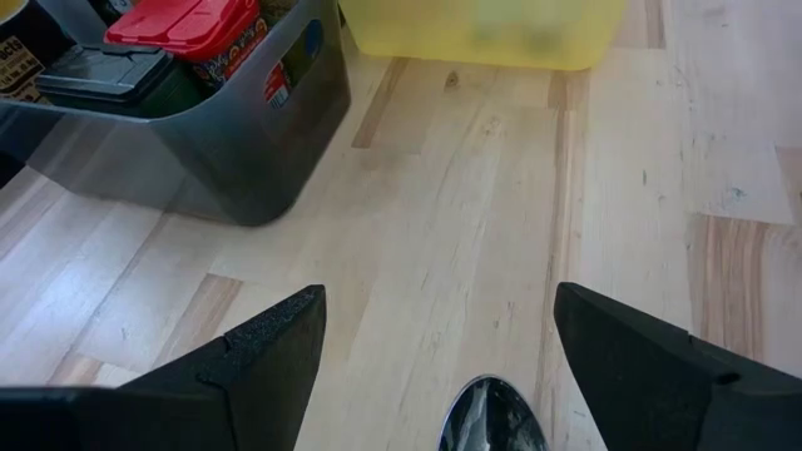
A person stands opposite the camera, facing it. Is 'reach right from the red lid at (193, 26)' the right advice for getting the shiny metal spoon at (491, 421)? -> no
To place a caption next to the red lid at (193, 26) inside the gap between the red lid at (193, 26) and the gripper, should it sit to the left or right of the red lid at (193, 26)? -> right
